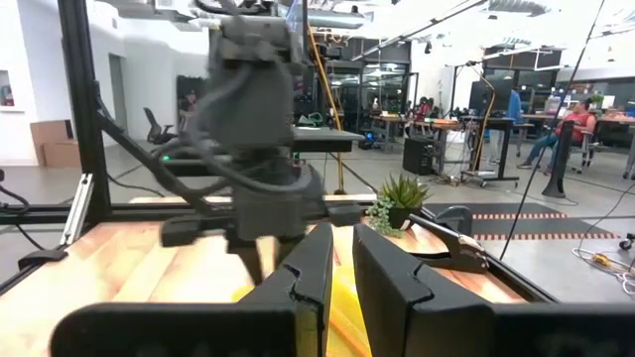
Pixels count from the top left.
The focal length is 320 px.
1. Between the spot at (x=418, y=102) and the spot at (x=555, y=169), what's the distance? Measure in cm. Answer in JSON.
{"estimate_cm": 236.4}
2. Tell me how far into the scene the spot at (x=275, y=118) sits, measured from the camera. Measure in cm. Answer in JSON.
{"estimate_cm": 22.1}
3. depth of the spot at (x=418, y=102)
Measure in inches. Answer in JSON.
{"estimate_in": 217.9}
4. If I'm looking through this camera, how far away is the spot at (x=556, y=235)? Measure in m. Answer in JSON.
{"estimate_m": 2.856}
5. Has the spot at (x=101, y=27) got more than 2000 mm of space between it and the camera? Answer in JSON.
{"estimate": true}
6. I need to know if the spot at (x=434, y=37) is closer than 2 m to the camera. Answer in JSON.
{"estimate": false}
